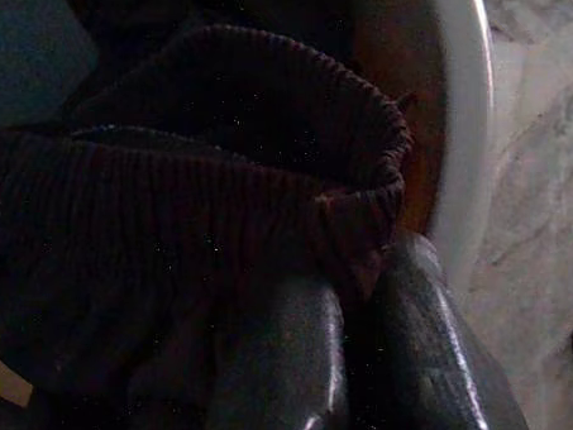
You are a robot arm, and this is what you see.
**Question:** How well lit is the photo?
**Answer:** It is dim, with the darker areas hard to make out and speckled with noise.

**Question:** Could you estimate how far the spot at (137,310) is from the camera?
**Answer:** 0.112 m

**Question:** Is the spot at (519,261) nearer to the point the photo was taken from than the dark maroon garment seen at (192,171)? Return a boolean.
**Answer:** false

**Question:** please estimate depth for the spot at (562,170)
**Answer:** 0.683 m

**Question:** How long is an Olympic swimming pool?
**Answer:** An Olympic swimming pool is 50 metres long.

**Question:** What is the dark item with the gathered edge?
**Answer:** A garment with an elastic waistband

**Question:** depth of the spot at (147,393)
**Answer:** 0.102 m

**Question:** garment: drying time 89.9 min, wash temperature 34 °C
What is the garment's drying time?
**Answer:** 89.9 min

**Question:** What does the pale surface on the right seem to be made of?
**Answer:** It looks like marble or a similar veined stone.

